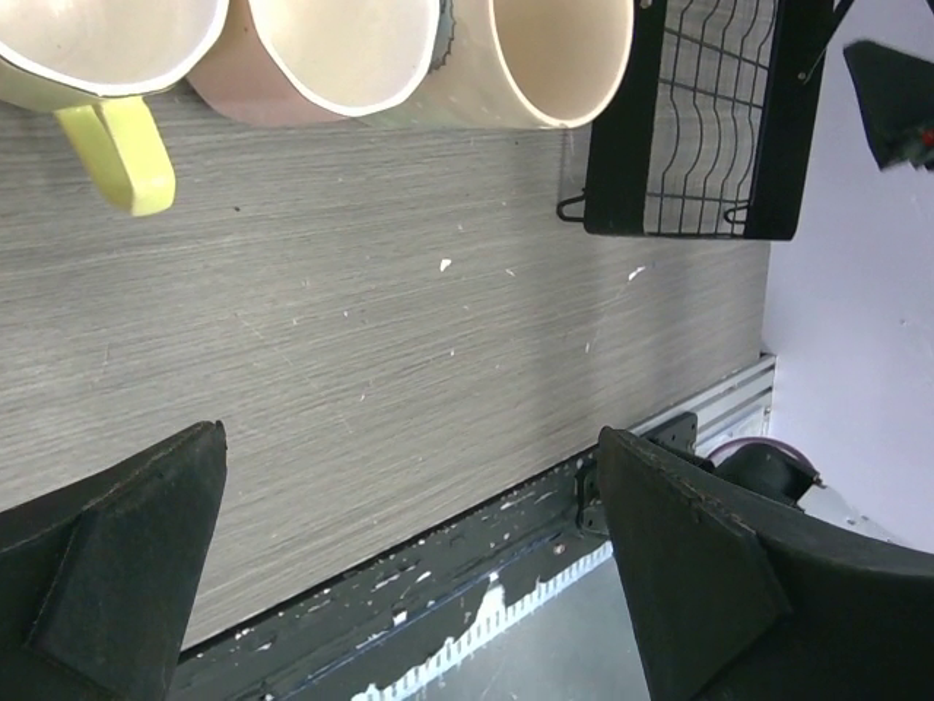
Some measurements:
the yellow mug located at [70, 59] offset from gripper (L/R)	97 mm to the left
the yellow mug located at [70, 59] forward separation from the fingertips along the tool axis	97 mm
